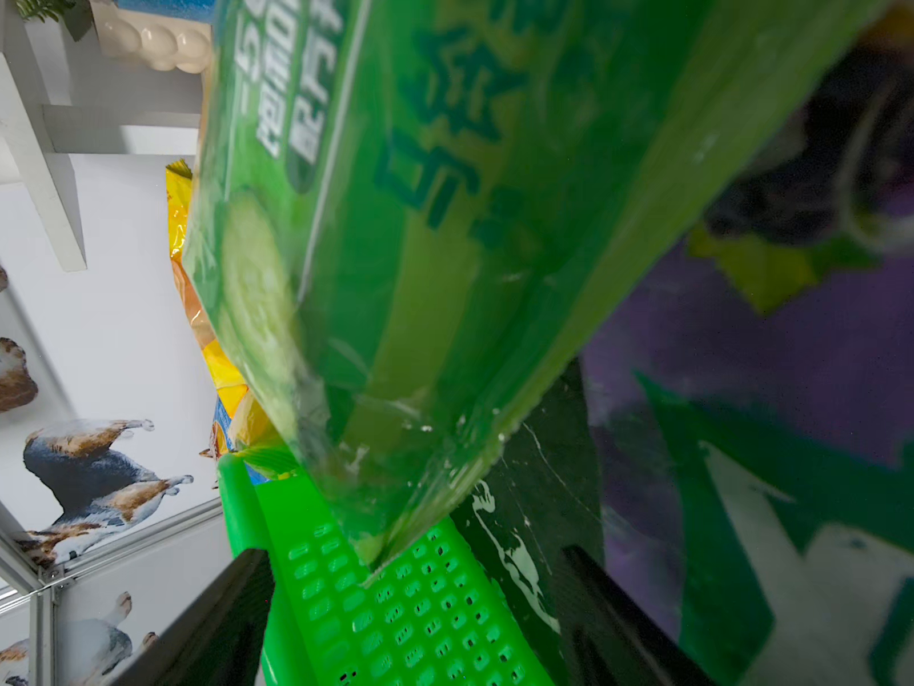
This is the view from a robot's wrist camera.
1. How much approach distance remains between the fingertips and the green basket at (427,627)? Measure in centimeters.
Around 3.3 centimetres.
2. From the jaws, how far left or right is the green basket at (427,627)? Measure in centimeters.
0.5 centimetres right.
